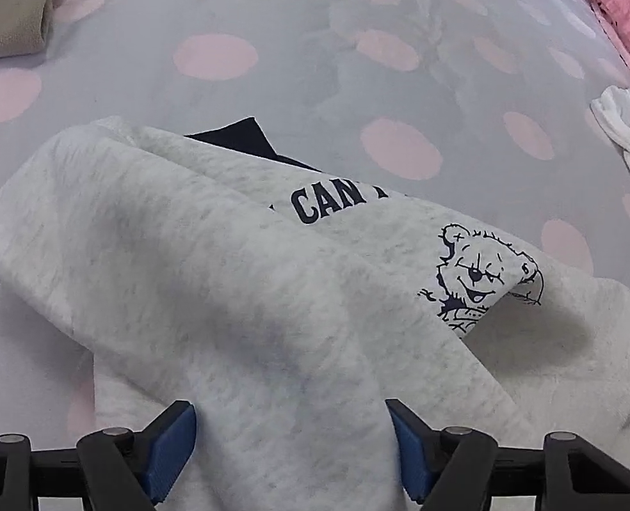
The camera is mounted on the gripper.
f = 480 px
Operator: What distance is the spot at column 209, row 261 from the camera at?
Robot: 5.6 inches
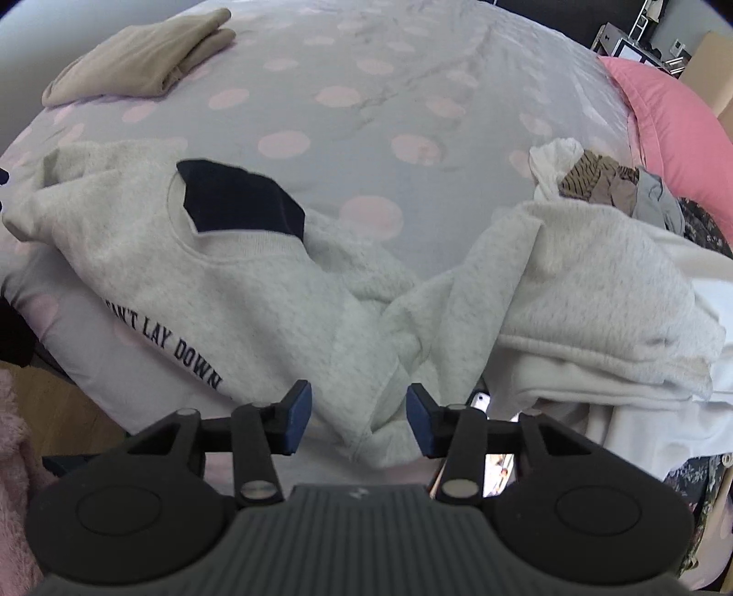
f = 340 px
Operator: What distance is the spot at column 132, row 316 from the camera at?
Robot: 9.7 inches
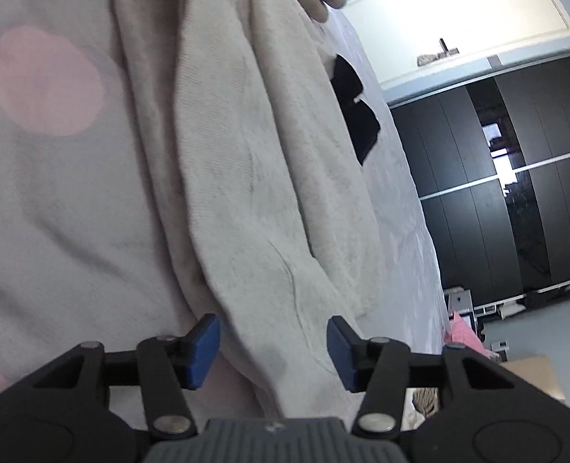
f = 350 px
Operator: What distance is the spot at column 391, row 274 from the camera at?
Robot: 25.6 inches
